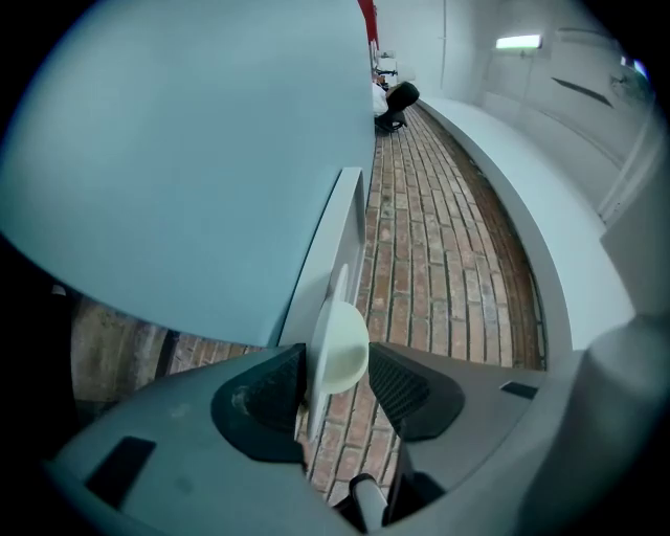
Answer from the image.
closer to camera: pixel (383, 254) or pixel (334, 144)?
pixel (334, 144)
Can you tell how far pixel (231, 354) is from the camera? [centimeters] Roughly is fine.
43
How far is pixel (425, 345) to pixel (231, 354)? [centimeters] Roughly is fine.
59
What distance is there between pixel (270, 244) and pixel (365, 302)? [centimeters] Roughly is fine.
40
